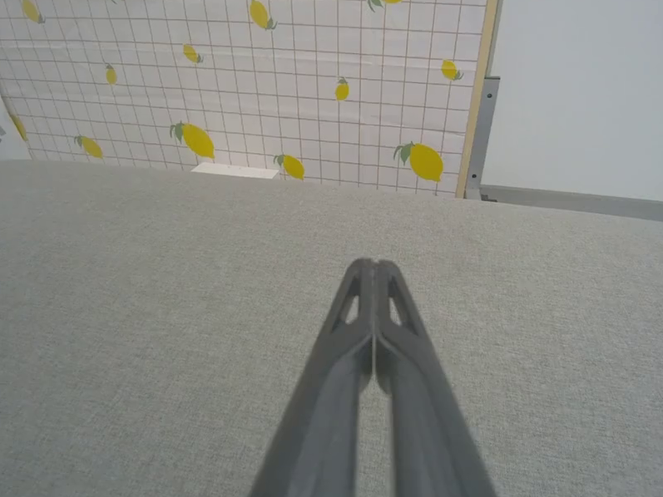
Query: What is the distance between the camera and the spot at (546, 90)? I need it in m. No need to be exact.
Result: about 0.96 metres
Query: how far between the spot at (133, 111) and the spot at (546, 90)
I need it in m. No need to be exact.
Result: about 1.05 metres
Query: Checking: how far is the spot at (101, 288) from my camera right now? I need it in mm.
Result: about 339 millimetres
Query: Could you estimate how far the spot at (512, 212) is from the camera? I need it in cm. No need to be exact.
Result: about 44 centimetres
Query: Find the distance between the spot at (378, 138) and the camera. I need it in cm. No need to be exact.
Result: about 96 centimetres
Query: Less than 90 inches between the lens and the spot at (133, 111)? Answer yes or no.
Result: yes
